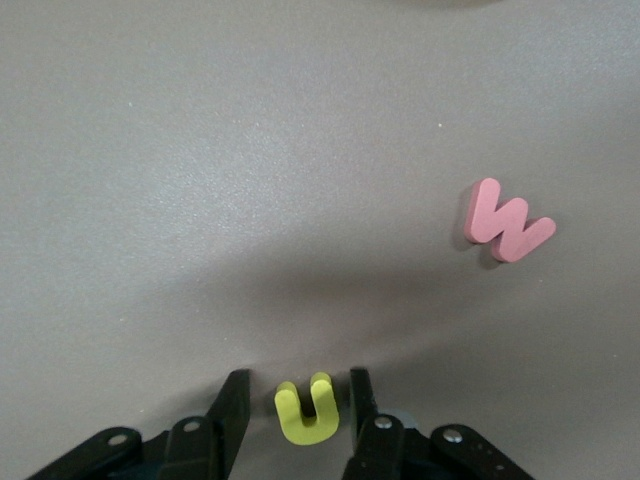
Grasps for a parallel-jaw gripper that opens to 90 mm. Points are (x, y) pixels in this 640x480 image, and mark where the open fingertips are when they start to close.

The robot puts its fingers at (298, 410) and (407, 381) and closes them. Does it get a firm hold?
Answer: No

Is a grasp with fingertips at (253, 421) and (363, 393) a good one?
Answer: Yes

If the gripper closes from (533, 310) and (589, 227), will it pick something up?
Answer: No

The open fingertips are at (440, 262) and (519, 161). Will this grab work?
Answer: Yes

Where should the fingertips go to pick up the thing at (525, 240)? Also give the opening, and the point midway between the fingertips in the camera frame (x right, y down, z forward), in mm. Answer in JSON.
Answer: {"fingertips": [[465, 271], [530, 177]], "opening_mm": 47, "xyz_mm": [71, -8, 156]}

